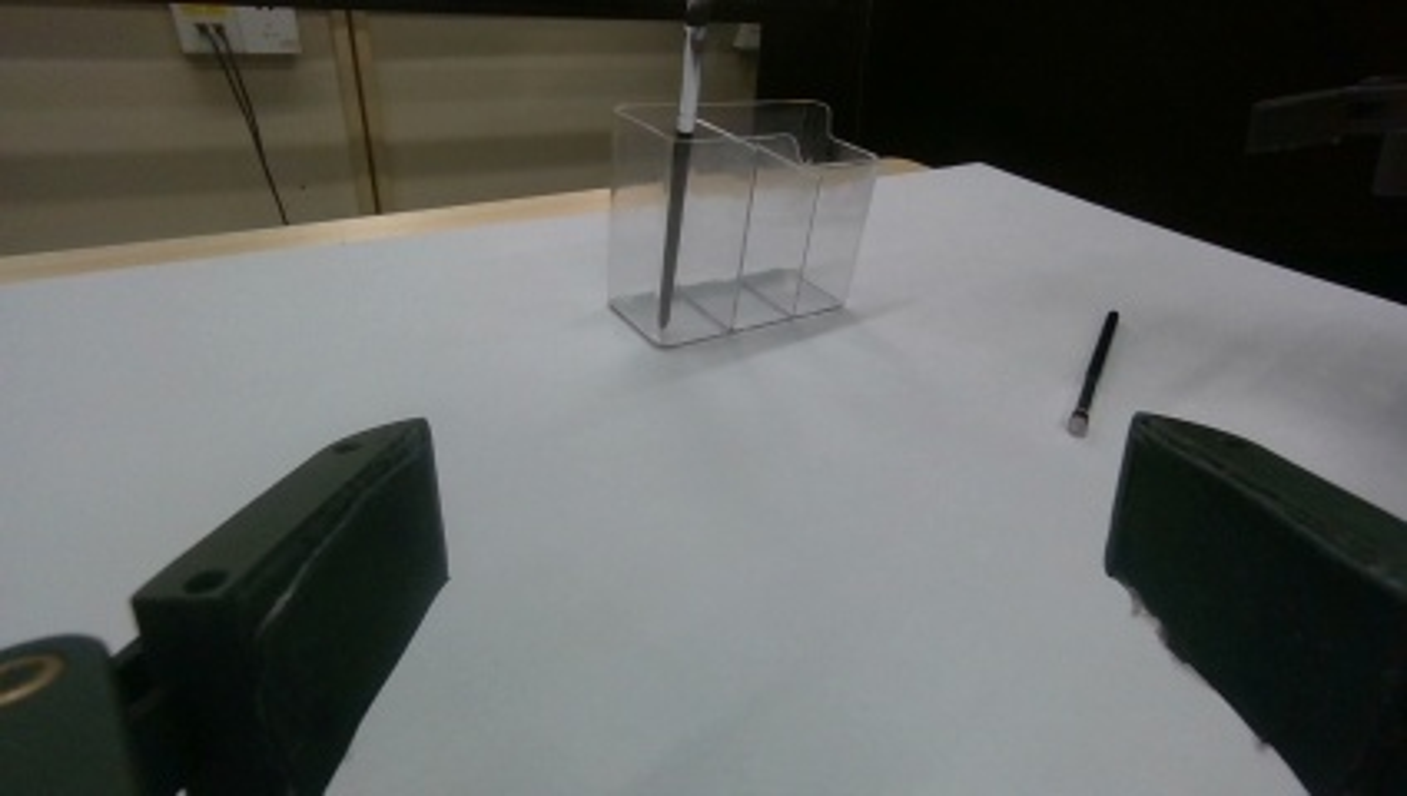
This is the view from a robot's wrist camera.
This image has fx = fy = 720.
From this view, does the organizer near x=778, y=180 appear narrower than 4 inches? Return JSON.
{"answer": false}

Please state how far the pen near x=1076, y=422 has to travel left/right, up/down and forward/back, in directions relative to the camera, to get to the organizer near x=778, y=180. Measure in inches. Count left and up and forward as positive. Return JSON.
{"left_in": 5.3, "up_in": 4.4, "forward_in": 0.3}

